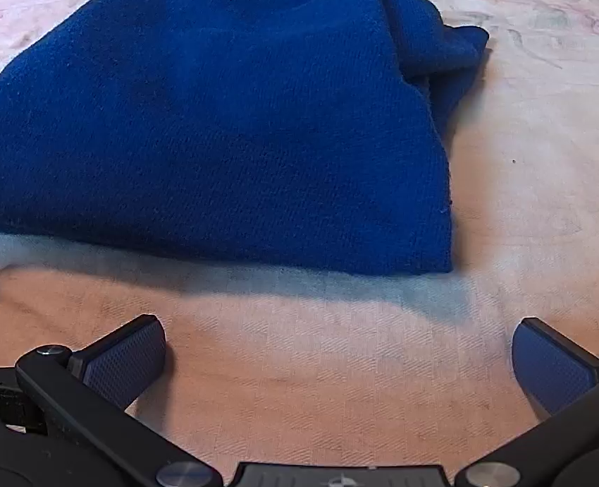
Question: If I'm looking through this camera, how far away is the spot at (548, 397)?
[a] 0.027 m
[b] 0.068 m
[c] 0.108 m
[d] 0.043 m
Answer: c

Question: what depth is the spot at (338, 106) at
[a] 0.171 m
[b] 0.302 m
Answer: a

Question: So which is further, the spot at (77, 370) or the spot at (570, 269)?
[a] the spot at (570, 269)
[b] the spot at (77, 370)
Answer: a

Question: What's the distance from my viewpoint to the spot at (307, 211)?
[a] 0.675 m
[b] 0.160 m
[c] 0.329 m
Answer: b

